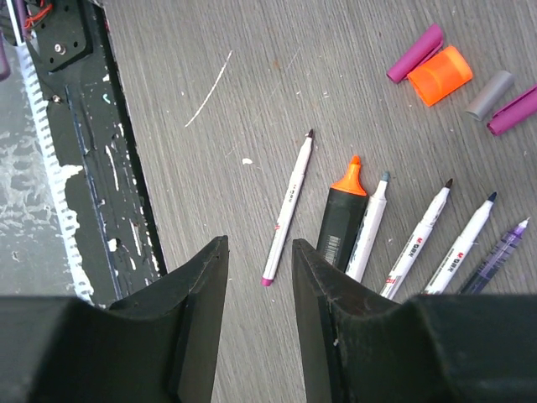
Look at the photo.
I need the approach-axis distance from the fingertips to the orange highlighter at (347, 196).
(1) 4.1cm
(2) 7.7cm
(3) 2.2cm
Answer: 2
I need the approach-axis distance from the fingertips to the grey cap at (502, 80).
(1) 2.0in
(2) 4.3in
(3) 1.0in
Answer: 2
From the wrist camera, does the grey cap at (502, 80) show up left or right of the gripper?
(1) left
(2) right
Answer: 2
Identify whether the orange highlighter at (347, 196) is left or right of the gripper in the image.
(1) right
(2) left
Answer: 1
